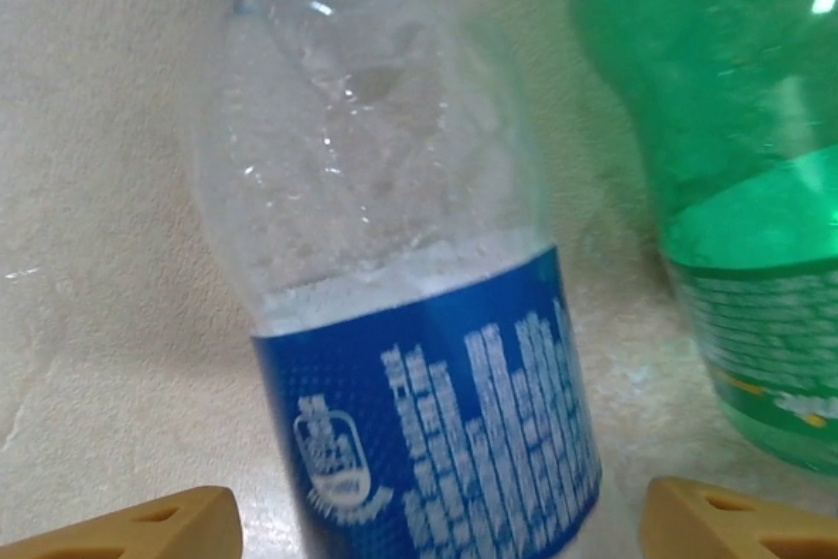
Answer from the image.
To correct an aim that landed on the blue label @ <423, 450> when the green plastic bottle @ <763, 181> was the target, which way in the image should it move, left or right? Return JSON.
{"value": "right"}
In a selfie-style mirrored version of this photo, is the green plastic bottle @ <763, 181> on the left side? Return JSON.
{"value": "yes"}
